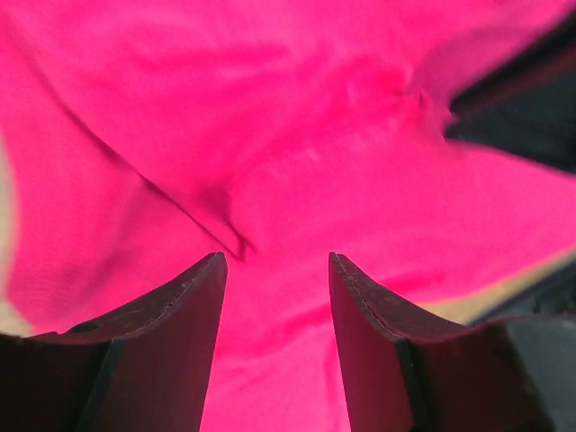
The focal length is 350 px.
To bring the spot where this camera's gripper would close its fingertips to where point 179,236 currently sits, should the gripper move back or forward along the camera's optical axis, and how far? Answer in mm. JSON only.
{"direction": "forward", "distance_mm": 45}

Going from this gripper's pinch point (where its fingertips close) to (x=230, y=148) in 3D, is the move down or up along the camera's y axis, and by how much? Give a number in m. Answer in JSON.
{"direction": "up", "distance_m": 0.056}

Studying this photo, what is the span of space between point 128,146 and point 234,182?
0.190 ft

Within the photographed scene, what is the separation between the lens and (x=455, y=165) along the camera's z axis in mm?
293

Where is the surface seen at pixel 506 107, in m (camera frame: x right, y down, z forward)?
(0.116, -0.061, 0.188)

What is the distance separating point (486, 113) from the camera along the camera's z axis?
0.195 m

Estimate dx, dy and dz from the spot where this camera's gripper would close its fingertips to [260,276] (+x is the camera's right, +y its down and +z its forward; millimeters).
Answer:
(-13, 19, 76)

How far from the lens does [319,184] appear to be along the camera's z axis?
23.1cm

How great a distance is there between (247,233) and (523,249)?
324 millimetres

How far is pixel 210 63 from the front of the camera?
0.594ft

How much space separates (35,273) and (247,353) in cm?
12.8

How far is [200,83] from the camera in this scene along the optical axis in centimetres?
18.1

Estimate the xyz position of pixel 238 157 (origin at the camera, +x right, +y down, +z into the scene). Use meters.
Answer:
(-0.030, -0.036, 0.199)

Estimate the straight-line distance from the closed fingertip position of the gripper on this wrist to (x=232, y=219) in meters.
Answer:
0.065

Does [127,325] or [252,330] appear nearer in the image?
[127,325]

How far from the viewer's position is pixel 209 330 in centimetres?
13.5

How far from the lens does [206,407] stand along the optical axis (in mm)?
218

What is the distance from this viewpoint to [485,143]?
0.207m

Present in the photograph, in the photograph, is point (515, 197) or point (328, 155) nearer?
point (328, 155)

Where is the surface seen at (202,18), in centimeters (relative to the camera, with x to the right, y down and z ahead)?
(-4.4, -10.2, 17.5)

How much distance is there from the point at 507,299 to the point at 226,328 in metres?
0.328

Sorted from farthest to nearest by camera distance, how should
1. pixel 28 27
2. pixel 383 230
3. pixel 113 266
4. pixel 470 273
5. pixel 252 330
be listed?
pixel 470 273 > pixel 383 230 > pixel 252 330 > pixel 113 266 > pixel 28 27

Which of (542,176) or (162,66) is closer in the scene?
(162,66)

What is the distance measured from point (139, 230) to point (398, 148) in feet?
0.603

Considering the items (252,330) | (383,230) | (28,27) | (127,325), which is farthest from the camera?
(383,230)

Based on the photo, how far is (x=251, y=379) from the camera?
233 millimetres

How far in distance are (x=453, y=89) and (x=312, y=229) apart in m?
0.158
